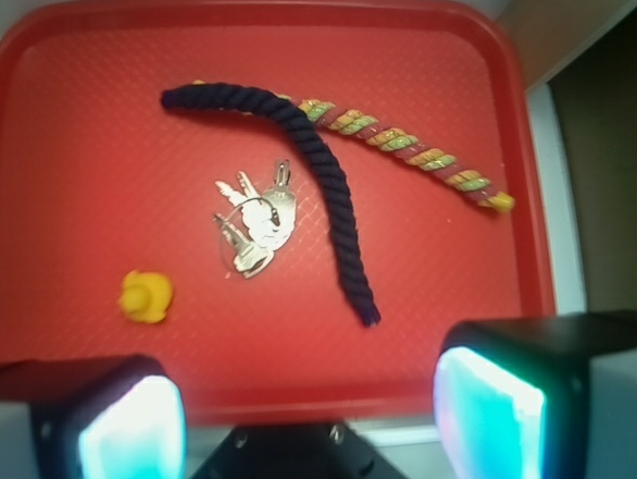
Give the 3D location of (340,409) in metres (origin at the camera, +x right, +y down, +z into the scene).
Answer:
(0.014, 0.104, 0.216)

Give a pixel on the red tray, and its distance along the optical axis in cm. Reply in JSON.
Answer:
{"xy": [70, 81], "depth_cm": 24.4}

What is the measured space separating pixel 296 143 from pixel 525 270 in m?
0.18

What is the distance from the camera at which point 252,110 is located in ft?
0.78

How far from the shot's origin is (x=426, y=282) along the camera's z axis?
24.9 centimetres

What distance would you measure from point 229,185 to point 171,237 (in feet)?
0.17

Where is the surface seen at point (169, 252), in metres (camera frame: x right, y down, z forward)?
(-0.099, 0.008, 0.233)

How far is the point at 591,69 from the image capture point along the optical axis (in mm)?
249

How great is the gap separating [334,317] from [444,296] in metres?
0.08

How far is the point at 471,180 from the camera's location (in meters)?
0.25

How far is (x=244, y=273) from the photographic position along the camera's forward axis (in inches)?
9.30

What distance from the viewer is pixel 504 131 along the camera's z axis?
10.61 inches

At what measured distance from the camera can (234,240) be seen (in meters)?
0.24

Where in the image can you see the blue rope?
(327, 189)

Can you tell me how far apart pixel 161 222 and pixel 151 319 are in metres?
0.06

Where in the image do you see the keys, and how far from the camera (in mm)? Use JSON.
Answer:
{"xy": [253, 222], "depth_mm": 241}

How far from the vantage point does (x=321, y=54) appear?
26.8 centimetres

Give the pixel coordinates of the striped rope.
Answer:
(416, 151)
